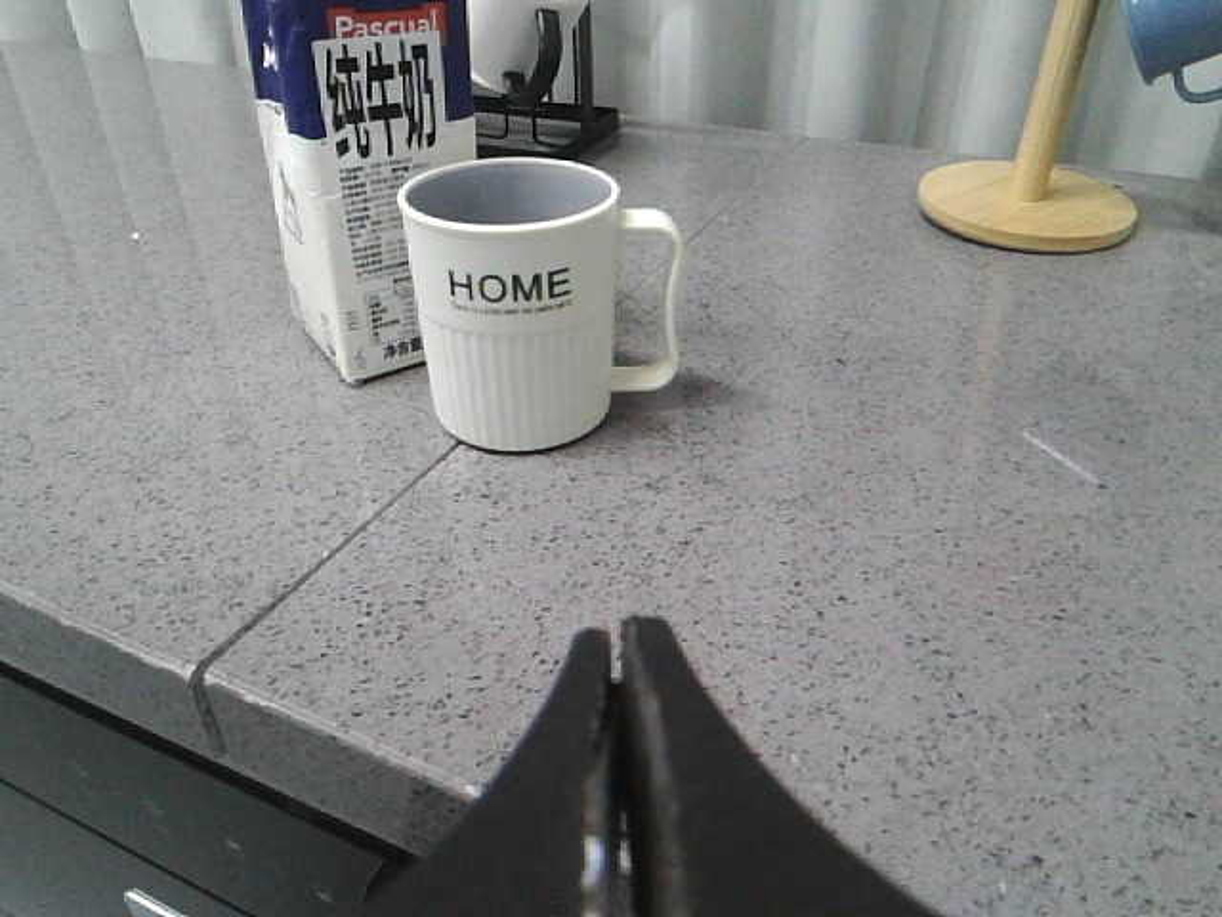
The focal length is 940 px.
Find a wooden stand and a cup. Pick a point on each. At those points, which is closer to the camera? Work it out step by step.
Wooden stand: at (1028, 205), depth ≈ 57.8 cm
Cup: at (510, 237), depth ≈ 32.4 cm
Comparison: 32.4 < 57.8
Answer: cup
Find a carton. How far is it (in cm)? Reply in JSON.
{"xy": [363, 81], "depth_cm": 35.7}
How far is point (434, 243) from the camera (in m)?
0.33
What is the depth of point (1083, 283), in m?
0.51
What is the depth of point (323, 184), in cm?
36.7
